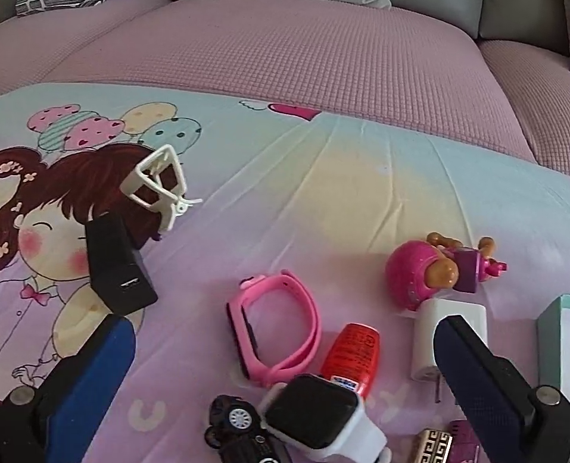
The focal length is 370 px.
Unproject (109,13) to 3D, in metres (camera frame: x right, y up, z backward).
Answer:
(-0.421, 0.518, -0.689)

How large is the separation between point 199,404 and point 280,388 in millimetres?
48

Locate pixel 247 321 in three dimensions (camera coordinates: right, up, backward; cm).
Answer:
(-2.0, -4.9, -19.4)

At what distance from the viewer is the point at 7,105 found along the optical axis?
14.65 inches

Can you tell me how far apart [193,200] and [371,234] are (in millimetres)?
132

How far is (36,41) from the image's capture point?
597 millimetres

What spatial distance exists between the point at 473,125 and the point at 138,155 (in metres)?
0.367

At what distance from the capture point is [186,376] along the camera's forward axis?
18.6cm

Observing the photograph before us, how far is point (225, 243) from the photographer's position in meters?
0.242

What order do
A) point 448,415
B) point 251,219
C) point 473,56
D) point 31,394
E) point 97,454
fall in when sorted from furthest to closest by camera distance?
point 473,56, point 251,219, point 448,415, point 97,454, point 31,394

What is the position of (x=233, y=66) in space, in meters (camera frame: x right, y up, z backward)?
(-0.066, 0.212, -0.434)

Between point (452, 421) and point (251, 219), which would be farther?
point (251, 219)

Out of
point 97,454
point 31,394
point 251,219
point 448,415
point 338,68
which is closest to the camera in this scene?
point 31,394

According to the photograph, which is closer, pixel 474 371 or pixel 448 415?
pixel 474 371

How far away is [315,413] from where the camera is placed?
140mm

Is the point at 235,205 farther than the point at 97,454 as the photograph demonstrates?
Yes

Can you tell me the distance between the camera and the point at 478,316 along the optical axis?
184 mm

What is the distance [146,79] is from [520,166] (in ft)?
1.488

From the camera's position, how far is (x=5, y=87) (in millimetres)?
511

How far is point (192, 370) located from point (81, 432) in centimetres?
12.3

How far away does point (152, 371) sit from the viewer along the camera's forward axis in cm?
18.7

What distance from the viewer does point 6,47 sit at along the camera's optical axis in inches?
23.63

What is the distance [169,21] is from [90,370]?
65.7 centimetres
